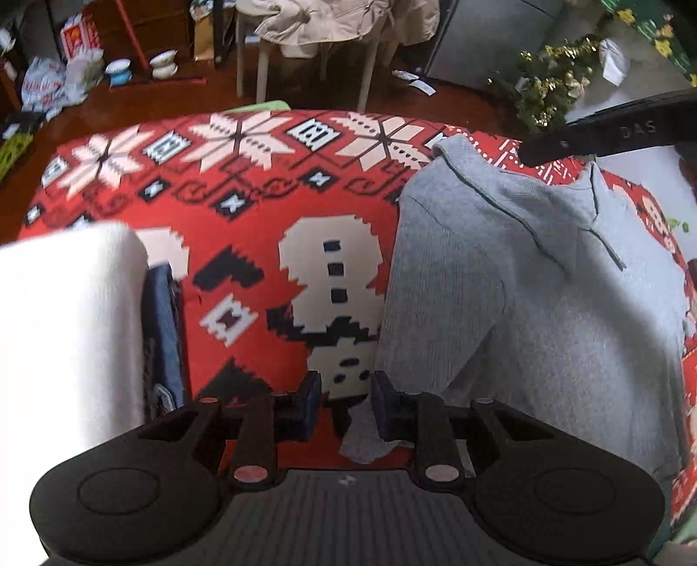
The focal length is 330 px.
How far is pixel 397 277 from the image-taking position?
8.03 inches

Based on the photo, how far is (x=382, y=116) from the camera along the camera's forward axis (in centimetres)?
27.9

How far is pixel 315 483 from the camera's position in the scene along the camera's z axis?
60 mm

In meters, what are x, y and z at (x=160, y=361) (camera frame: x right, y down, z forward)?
(-0.096, 0.030, 0.145)

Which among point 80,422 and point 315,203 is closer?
point 80,422

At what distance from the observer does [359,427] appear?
17.2cm

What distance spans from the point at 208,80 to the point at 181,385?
1.491 m

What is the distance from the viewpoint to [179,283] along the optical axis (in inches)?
7.25

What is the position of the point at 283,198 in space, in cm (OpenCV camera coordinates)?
(-4.6, -7.7, 22.3)

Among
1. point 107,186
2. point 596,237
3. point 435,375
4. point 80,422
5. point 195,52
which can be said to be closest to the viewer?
point 80,422

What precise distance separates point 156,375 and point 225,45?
152.2 centimetres

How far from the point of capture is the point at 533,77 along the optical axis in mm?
1000

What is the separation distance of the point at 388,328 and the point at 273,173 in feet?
0.480

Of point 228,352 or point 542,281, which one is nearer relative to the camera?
point 228,352

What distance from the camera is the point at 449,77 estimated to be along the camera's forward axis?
50.28 inches

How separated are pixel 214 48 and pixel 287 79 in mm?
387

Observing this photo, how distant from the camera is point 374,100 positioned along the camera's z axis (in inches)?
45.18

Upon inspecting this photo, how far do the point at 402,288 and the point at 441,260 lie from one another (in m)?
0.039

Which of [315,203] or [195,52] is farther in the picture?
[195,52]

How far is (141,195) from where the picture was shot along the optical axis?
7.92 inches

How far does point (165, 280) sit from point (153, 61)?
160.8 centimetres

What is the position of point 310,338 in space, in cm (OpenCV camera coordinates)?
(-2.1, 2.0, 18.8)

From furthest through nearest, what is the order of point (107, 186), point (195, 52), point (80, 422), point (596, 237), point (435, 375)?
point (195, 52)
point (596, 237)
point (107, 186)
point (435, 375)
point (80, 422)
